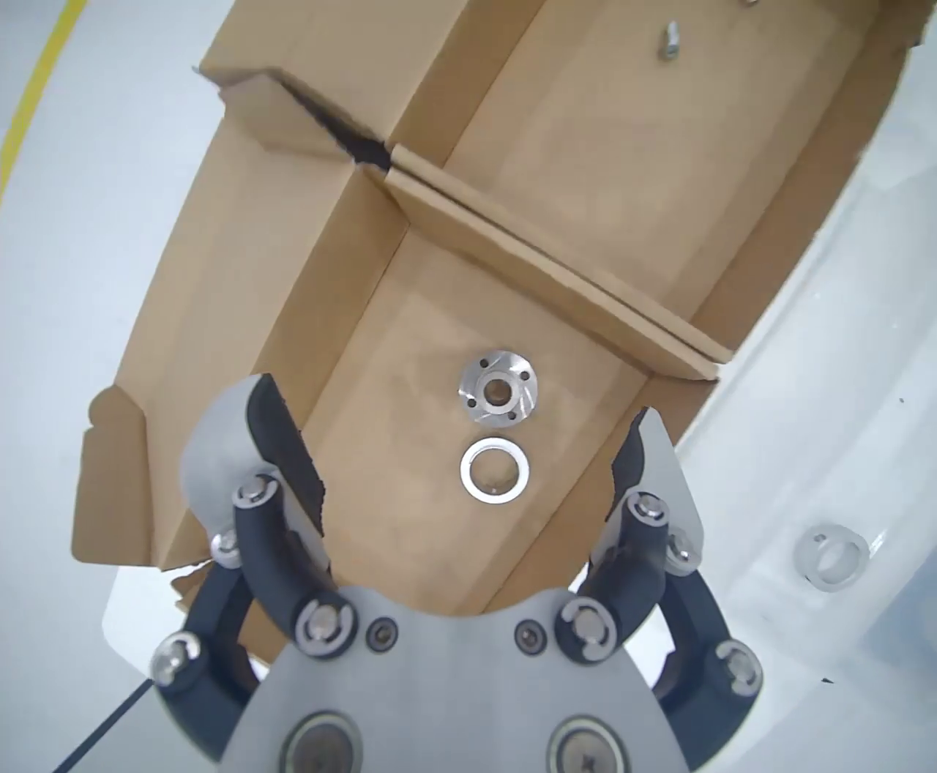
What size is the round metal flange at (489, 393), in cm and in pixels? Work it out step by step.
Real size: about 5.5 cm
Edges: (465, 407), (533, 371)
Size in pixels = sqrt((533 - 465)^2 + (407 - 371)^2) = 77 px
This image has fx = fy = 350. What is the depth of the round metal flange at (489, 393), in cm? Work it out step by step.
Depth = focal length * real size / size in pixels = 350 * 5.5 / 77 = 25.0 cm
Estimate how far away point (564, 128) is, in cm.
22.9
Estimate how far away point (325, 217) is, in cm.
19.4
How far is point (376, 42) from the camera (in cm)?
19.6
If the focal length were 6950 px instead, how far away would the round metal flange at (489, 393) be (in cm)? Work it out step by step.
Depth = focal length * real size / size in pixels = 6950 * 5.5 / 77 = 496.4 cm
